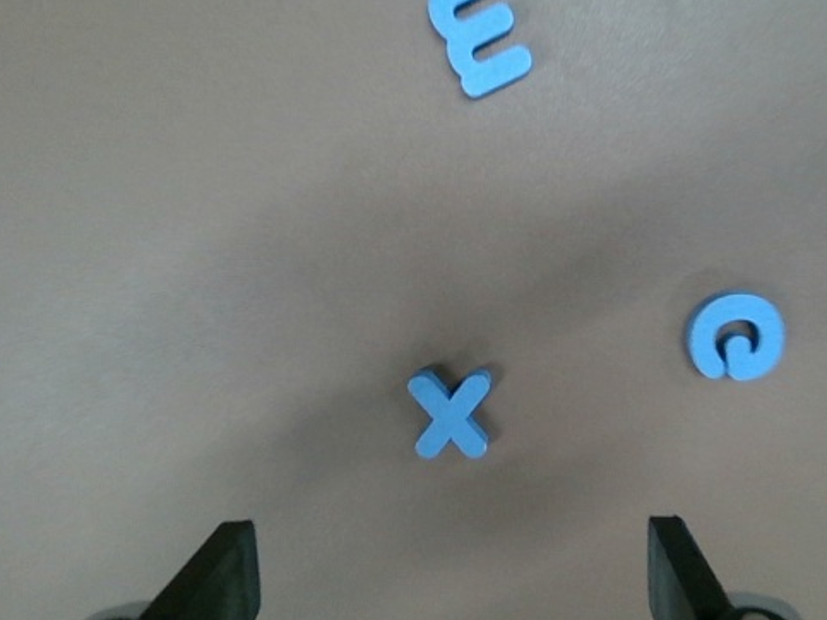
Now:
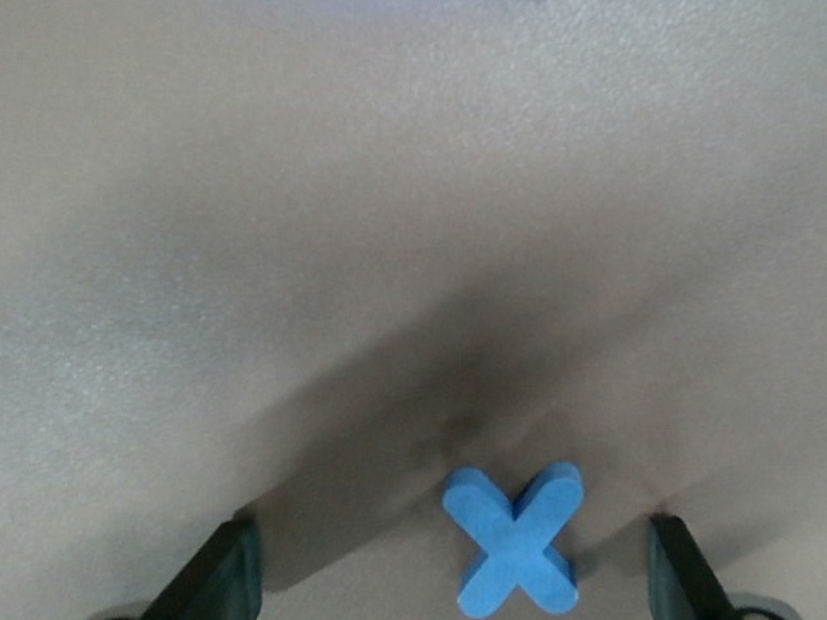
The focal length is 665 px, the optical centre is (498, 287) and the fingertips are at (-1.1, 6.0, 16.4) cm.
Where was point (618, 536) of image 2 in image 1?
[512, 414]
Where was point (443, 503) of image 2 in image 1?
[407, 386]
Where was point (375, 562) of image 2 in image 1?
[367, 422]
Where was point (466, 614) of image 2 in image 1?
[420, 455]
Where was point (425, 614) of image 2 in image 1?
[395, 456]
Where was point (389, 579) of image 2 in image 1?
[374, 432]
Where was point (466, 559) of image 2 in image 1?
[421, 424]
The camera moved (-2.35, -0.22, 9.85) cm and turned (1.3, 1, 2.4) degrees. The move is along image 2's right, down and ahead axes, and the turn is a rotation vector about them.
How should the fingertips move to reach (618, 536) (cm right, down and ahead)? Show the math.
Match in image 1: (512, 414)
Lens distortion: small
With the camera's turn undone = (512, 414) rotated by (-1.3, -1, -2.4) degrees = (506, 429)
Shift in x = 506 − 618 = -112 px
Pixels from centre = 506 − 498 = 8 px
Depth = (focal length × move right − pixels from centre × move ahead) ÷ shift = (665 × (-2.35) − 8 × 9.85) ÷ (-112) = (-1562.75 − 78.8) ÷ (-112) = -1641.55 ÷ (-112) = 14.7 cm
Right of the camera = (x − centre x) × depth ÷ focal length = (618 − 498) × 14.7 ÷ 665 = 2.7 cm
Down from the camera = (y − centre y) × depth ÷ focal length = (536 − 287) × 14.7 ÷ 665 = 5.5 cm
Offset = (right, down, depth) − fingertips = (2.7, 5.5, 14.7) − (-1.1, 6.0, 16.4) = (3.8, -0.5, -1.7) cm
Between the fingers? maybe
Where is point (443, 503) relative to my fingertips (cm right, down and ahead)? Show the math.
Match in image 1: (407, 386)
Lens distortion: small
With the camera's turn undone = (407, 386) rotated by (-1.3, -1, -2.4) degrees = (399, 406)
Shift in y = 406 − 503 = -97 px
Pixels from centre = 406 − 287 = 119 px
Depth = (focal length × move down − pixels from centre × move ahead) ÷ shift = (665 × (-0.22) − 119 × 9.85) ÷ (-97) = (-146.3 − 1172.15) ÷ (-97) = -1318.45 ÷ (-97) = 13.6 cm
Right of the camera = (x − centre x) × depth ÷ focal length = (443 − 498) × 13.6 ÷ 665 = -1.1 cm
Down from the camera = (y − centre y) × depth ÷ focal length = (503 − 287) × 13.6 ÷ 665 = 4.4 cm
Offset = (right, down, depth) − fingertips = (-1.1, 4.4, 13.6) − (-1.1, 6.0, 16.4) = (0.0, -1.6, -2.8) cm
Between the fingers? no
